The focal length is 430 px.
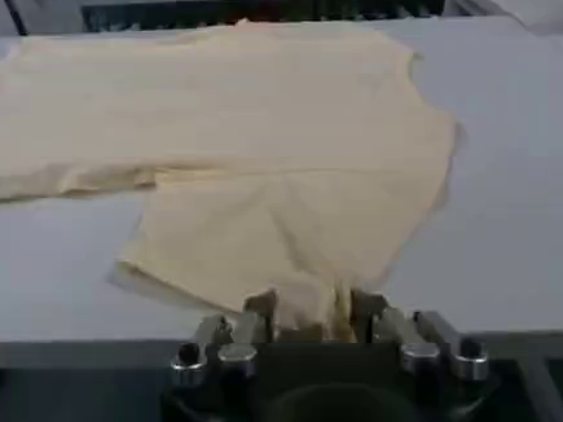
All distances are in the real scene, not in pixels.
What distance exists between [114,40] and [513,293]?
651 millimetres

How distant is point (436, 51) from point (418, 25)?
0.118 meters

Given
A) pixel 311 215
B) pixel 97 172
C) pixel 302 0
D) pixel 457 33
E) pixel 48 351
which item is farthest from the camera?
pixel 302 0

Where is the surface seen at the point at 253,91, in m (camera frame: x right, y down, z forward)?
(-0.031, -0.133, 0.482)

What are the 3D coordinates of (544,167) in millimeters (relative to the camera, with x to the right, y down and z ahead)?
(206, -34, 324)

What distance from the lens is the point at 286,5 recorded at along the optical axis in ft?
4.916

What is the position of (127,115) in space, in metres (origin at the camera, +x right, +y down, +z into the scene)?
(-0.158, -0.098, 0.452)

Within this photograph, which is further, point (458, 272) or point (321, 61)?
point (321, 61)

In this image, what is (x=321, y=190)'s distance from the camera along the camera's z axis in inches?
12.56

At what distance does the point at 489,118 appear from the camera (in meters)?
0.395

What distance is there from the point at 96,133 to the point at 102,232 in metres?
0.158

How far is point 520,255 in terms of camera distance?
252 millimetres

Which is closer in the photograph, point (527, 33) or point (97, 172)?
point (97, 172)

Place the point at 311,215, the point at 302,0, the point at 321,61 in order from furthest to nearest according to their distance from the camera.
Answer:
1. the point at 302,0
2. the point at 321,61
3. the point at 311,215

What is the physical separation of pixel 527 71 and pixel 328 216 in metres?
0.351

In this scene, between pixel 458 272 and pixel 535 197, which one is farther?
pixel 535 197

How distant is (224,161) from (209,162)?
1.3 centimetres

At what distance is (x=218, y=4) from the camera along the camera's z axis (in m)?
1.529

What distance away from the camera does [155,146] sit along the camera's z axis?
39.2 centimetres

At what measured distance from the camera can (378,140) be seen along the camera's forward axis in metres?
0.373

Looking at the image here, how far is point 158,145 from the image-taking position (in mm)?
394

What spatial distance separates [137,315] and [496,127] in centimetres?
33.7

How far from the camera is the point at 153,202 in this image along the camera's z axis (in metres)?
0.323
